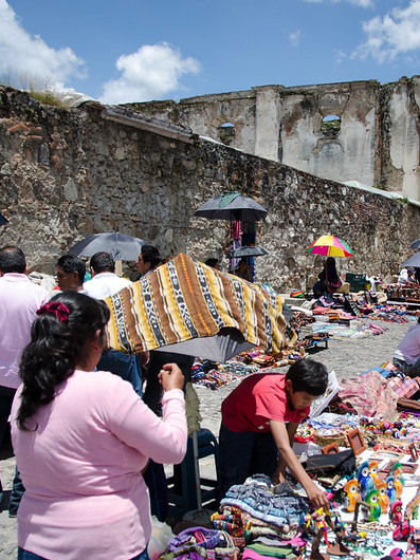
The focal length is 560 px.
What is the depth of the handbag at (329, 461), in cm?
379.7
